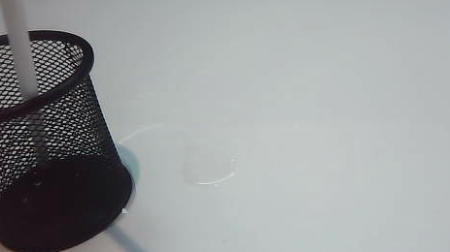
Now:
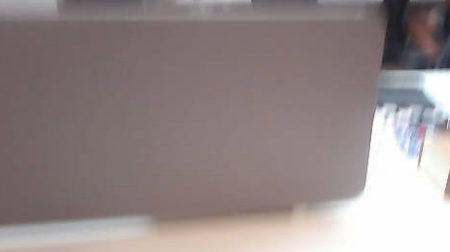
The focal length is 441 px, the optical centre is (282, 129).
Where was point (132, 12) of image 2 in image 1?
out of view
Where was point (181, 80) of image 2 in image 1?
out of view
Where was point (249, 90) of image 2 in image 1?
out of view
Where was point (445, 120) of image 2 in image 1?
out of view
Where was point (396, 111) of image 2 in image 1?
out of view
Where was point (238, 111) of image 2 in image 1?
out of view
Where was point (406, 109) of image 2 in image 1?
out of view
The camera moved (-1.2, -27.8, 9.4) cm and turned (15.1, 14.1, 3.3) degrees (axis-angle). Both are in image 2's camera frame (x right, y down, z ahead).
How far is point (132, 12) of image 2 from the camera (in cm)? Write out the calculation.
In image 1: out of view, so can't triangulate
Depth by eye ≈ 53.7 cm
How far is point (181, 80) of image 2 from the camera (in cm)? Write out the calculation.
In image 1: out of view, so can't triangulate
Depth by eye ≈ 56.9 cm
